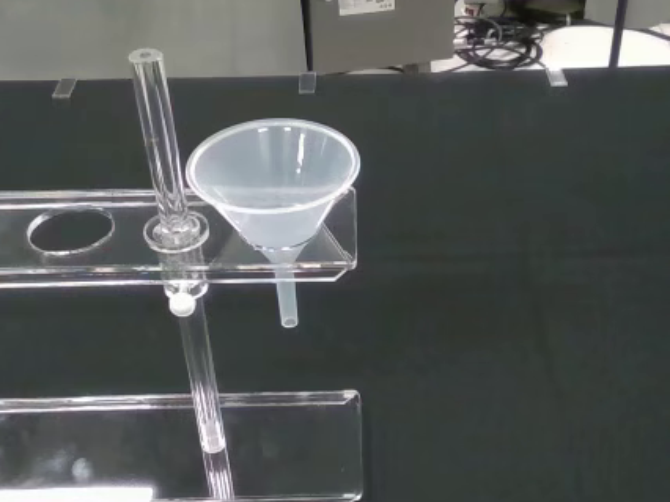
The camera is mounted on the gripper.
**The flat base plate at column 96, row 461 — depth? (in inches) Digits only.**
25.1

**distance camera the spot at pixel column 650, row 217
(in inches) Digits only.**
33.1

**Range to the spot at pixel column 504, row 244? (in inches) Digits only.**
32.1

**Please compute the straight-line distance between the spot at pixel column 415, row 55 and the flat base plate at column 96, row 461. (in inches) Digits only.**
55.2

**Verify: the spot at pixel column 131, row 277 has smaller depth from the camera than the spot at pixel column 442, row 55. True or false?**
True

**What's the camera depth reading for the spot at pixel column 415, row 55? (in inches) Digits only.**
74.8

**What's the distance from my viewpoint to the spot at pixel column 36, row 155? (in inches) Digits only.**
37.2

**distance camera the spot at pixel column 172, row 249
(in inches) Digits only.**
20.2

